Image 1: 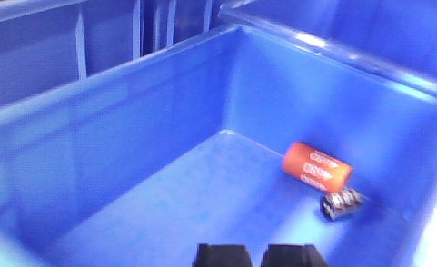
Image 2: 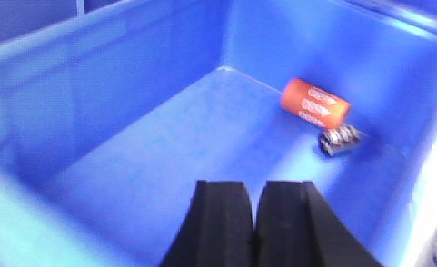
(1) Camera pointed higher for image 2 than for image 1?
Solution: no
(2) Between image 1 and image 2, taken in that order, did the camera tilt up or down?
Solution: down
